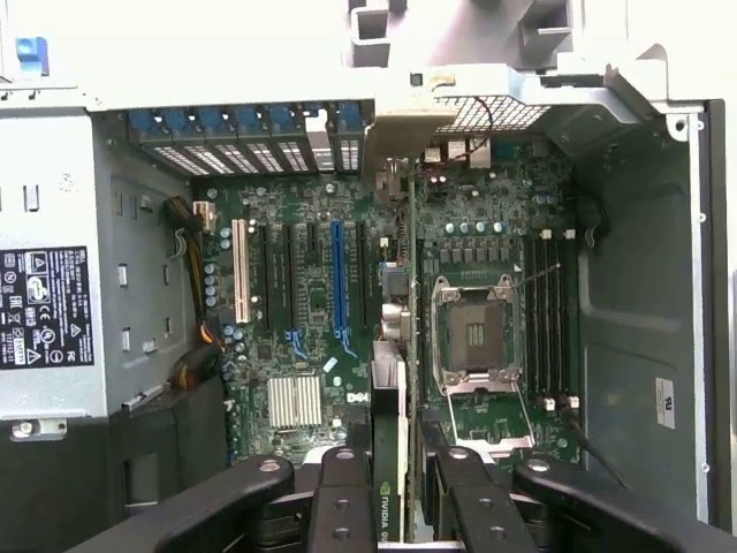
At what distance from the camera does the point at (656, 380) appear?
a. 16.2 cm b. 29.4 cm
b. 29.4 cm

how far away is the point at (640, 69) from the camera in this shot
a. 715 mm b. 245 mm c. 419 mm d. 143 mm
b. 245 mm

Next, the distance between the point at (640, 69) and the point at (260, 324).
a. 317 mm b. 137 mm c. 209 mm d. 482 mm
a. 317 mm

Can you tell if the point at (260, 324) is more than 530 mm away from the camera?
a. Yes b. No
b. No

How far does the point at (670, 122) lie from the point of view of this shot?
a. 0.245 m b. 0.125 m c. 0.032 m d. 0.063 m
a. 0.245 m

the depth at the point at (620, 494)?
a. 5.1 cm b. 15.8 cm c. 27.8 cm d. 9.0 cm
d. 9.0 cm

